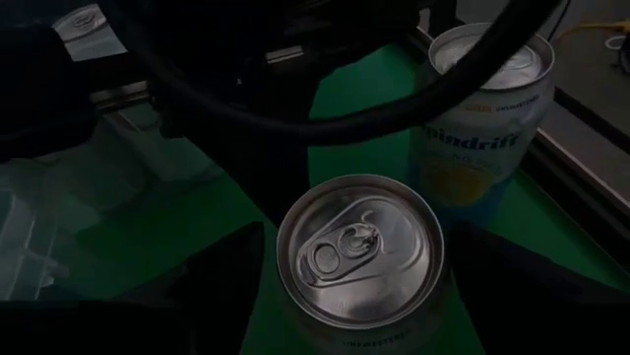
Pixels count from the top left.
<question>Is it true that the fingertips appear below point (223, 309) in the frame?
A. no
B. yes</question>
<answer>A</answer>
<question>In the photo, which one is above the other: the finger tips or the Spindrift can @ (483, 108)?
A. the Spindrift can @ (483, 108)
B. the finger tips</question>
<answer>A</answer>
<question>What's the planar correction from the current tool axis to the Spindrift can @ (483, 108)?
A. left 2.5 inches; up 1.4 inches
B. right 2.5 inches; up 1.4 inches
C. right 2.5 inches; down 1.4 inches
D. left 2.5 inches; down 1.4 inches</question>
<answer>B</answer>
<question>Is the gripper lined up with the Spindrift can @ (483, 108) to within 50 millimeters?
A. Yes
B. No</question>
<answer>B</answer>
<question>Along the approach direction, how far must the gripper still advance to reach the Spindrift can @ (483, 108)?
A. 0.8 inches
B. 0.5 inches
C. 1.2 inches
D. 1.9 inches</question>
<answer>D</answer>
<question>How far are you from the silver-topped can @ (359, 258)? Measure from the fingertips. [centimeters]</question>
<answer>0.9 centimeters</answer>
